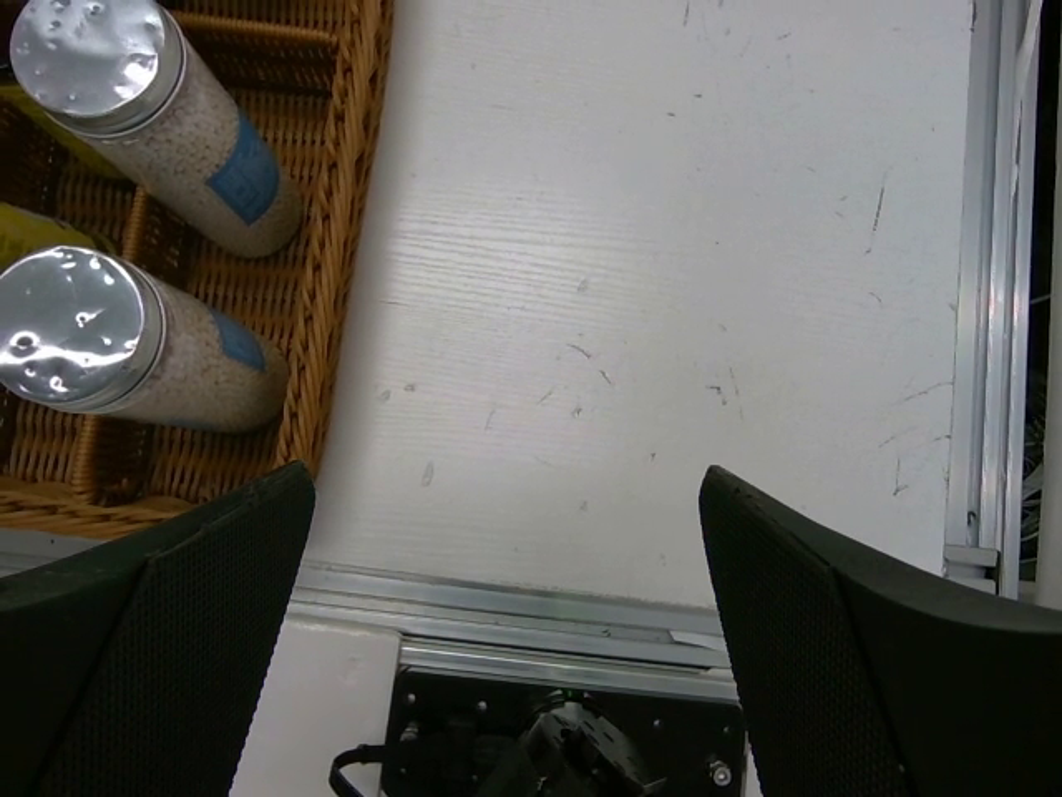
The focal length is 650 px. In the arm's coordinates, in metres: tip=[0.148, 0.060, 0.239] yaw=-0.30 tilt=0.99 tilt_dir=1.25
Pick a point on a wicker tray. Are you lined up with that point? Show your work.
Wicker tray: pixel (304, 65)
Where the gripper would land, going straight down: (511, 478)
Error right in the image: about -0.118 m
Error up in the image: about 0.228 m
Image right, in the arm's axes = (cos(yaw), sin(yaw)) = (cos(-0.30), sin(-0.30)) = (0.955, -0.296)
Image up, in the arm's axes = (-sin(yaw), cos(yaw)) = (0.296, 0.955)
Move = error right * image right + error up * image up = -0.118 * (0.955, -0.296) + 0.228 * (0.296, 0.955) = (-0.045, 0.253) m
Goal = tip + move = (0.148, 0.060) + (-0.045, 0.253) = (0.103, 0.313) m
Length of the move = sqrt((-0.045)^2 + 0.253^2) = 0.257 m
Lined up (within 0.02 m)? 0.257 >= 0.02, so no
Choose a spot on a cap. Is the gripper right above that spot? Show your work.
Cap: pixel (83, 322)
Where the gripper would land, going straight down: (511, 478)
Error right in the image: about -0.145 m
Error up in the image: about 0.052 m
Image right, in the arm's axes = (cos(yaw), sin(yaw)) = (cos(-0.30), sin(-0.30)) = (0.955, -0.296)
Image up, in the arm's axes = (-sin(yaw), cos(yaw)) = (0.296, 0.955)
Move = error right * image right + error up * image up = -0.145 * (0.955, -0.296) + 0.052 * (0.296, 0.955) = (-0.123, 0.093) m
Goal = tip + move = (0.148, 0.060) + (-0.123, 0.093) = (0.025, 0.153) m
Length of the move = sqrt((-0.123)^2 + 0.093^2) = 0.154 m
Lined up (within 0.02 m)? 0.154 >= 0.02, so no
